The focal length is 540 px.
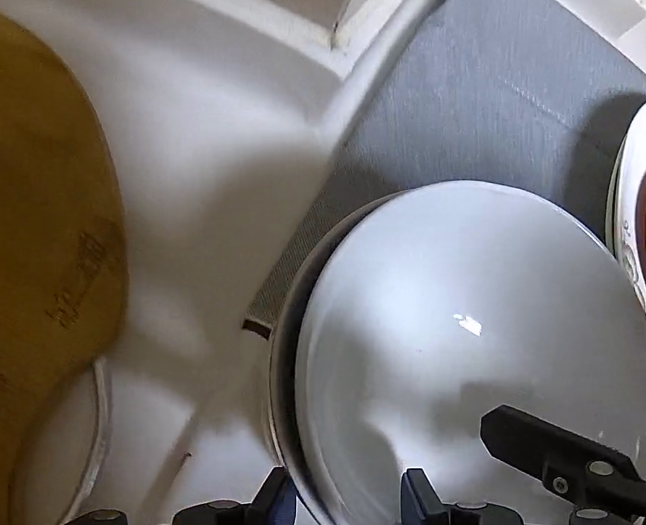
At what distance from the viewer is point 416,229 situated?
0.148 meters

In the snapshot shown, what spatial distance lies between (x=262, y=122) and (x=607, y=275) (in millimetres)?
172

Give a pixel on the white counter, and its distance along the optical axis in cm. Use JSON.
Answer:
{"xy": [210, 107], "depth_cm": 25.4}

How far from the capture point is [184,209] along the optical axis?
0.239 meters

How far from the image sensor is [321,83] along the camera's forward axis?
238mm

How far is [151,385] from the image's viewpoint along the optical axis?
0.712ft

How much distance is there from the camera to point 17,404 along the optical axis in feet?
0.625

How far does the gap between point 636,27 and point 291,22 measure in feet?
1.064

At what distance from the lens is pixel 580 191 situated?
298 millimetres

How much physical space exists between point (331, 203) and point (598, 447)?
0.165 metres

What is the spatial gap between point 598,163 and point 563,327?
0.197 meters

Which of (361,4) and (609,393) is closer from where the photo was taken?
(609,393)

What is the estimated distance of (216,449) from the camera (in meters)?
0.215

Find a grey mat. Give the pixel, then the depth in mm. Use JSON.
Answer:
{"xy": [501, 85], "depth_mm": 299}

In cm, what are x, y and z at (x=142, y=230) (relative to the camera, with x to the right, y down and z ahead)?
(-7.9, -1.6, 23.2)

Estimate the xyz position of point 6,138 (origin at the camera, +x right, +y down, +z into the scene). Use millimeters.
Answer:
(-141, -61, 212)

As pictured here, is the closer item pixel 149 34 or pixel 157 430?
pixel 157 430

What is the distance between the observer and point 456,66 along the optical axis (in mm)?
292

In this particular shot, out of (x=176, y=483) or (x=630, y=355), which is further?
(x=176, y=483)
